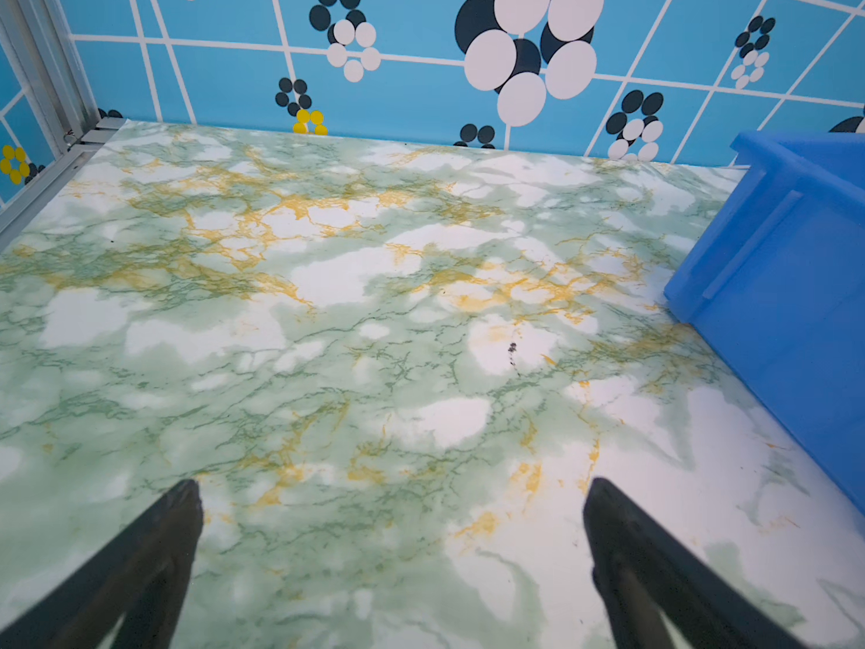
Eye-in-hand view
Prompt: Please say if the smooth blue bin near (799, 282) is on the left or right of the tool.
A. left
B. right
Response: B. right

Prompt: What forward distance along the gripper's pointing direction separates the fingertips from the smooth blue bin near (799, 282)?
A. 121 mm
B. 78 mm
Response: A. 121 mm

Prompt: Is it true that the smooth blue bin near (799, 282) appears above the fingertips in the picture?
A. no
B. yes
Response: B. yes

